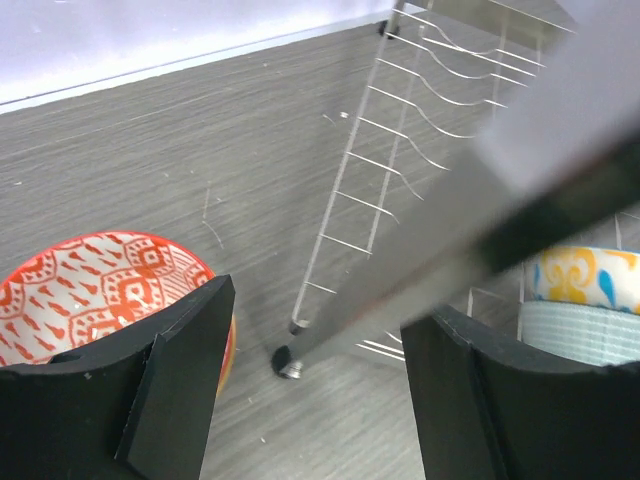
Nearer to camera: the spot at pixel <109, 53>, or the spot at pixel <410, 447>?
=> spot at pixel <410, 447>
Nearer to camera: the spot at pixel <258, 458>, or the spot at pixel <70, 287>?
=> spot at pixel <70, 287>
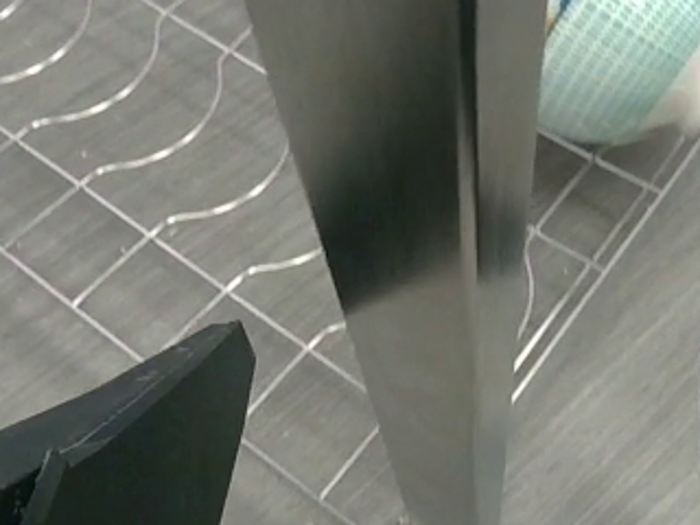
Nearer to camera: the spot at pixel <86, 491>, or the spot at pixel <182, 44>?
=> spot at pixel <86, 491>
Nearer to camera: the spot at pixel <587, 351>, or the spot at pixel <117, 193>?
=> spot at pixel <587, 351>
